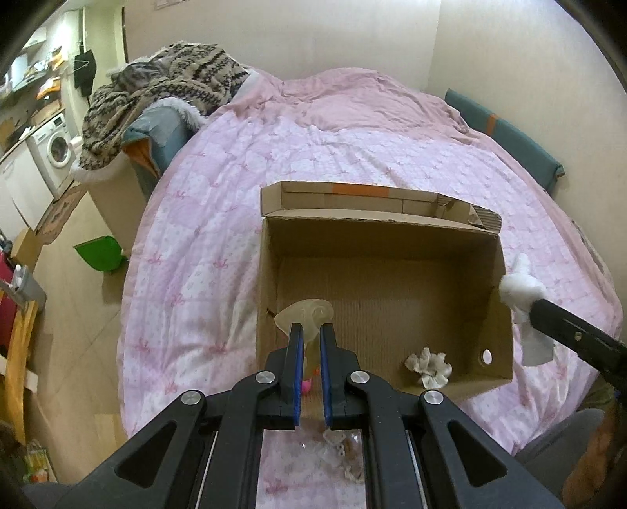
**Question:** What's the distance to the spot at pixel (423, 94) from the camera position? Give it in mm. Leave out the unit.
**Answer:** 1051

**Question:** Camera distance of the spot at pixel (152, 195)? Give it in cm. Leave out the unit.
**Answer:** 37.3

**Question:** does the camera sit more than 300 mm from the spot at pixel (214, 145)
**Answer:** yep

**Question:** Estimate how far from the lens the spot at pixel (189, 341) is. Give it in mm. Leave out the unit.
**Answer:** 281

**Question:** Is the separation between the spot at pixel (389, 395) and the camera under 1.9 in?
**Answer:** nope

